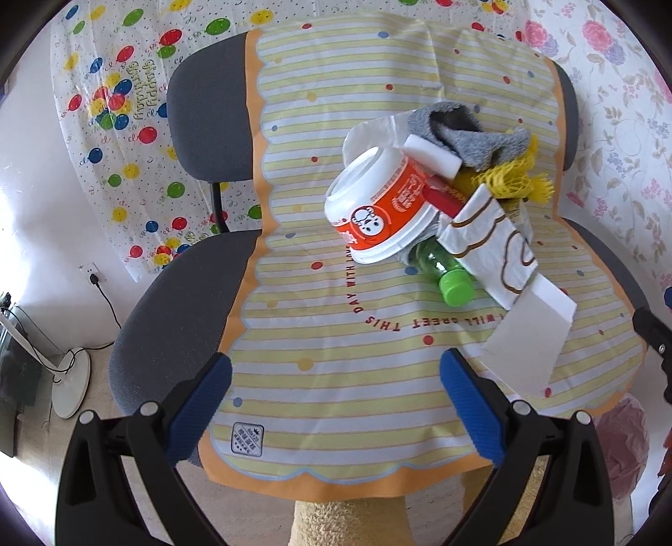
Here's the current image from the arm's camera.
which of pixel (226, 346) and pixel (468, 249) does the camera see from farther away
Reply in plain English.
Probably pixel (226, 346).
Farther one, pixel (332, 401) or pixel (266, 84)? Reply in plain English.
Pixel (266, 84).
Which object, pixel (132, 200) or pixel (396, 75), has more distance to the camera? Reply in plain English.
Pixel (132, 200) is deeper.
what's the real distance pixel (332, 401) to pixel (468, 249)
Reply in plain English.
Close to 17.6 centimetres.
Report the depth value at pixel (423, 92). Reply in plain English.
Around 28.7 centimetres.
how far away is pixel (132, 200) from pixel (423, 92)
Reply in plain English.
That's roughly 69.7 centimetres.
